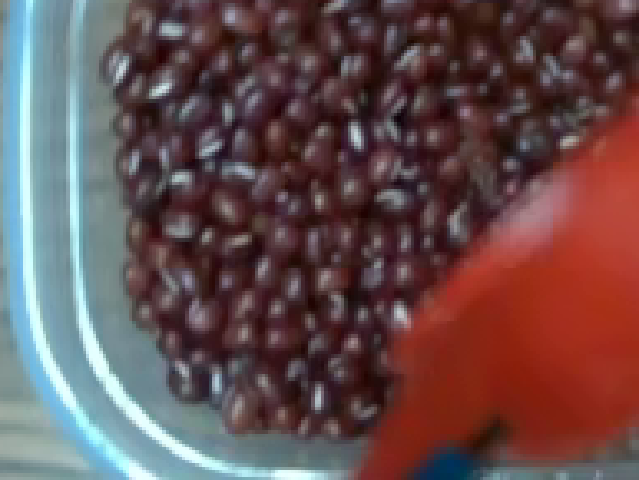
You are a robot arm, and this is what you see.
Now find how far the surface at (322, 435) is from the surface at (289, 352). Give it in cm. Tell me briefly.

It comes to 1.6 cm.

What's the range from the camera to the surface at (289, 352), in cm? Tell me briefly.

Looks like 18.2 cm.

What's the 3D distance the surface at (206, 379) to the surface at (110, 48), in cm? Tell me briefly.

Looks like 5.7 cm.

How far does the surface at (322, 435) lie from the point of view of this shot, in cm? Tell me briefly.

Estimated at 18.5 cm.

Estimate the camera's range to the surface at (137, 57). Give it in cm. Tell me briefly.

I'd say 17.9 cm.

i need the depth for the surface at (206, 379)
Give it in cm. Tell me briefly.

18.2 cm, roughly.

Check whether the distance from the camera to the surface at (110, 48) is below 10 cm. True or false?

false

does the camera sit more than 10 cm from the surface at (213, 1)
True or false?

true

